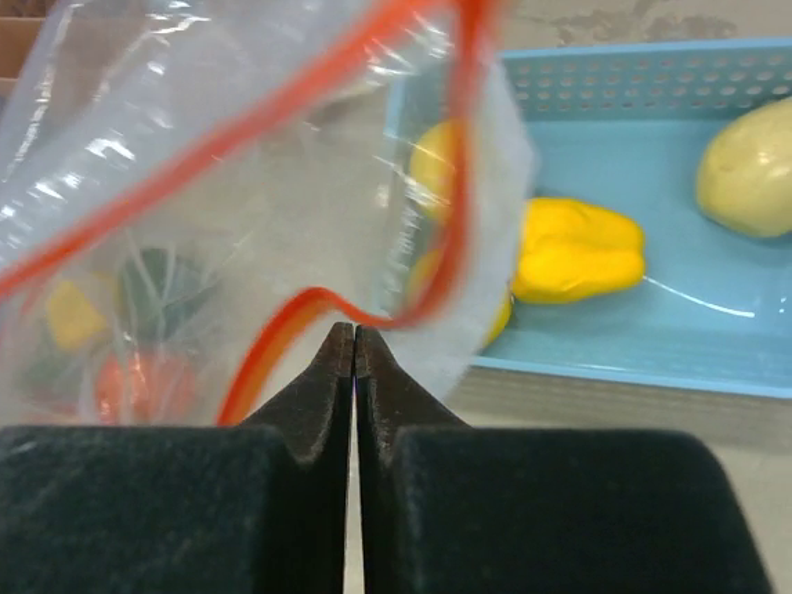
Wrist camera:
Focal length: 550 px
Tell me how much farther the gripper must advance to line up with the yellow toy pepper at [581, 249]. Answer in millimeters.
144 mm

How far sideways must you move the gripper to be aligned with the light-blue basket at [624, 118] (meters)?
right 0.201 m

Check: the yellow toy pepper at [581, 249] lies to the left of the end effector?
no

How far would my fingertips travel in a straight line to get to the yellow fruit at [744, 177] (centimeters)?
29.9 cm

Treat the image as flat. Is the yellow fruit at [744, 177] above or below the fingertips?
above

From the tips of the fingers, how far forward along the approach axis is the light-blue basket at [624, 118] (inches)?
10.5 in

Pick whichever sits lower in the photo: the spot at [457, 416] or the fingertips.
the spot at [457, 416]

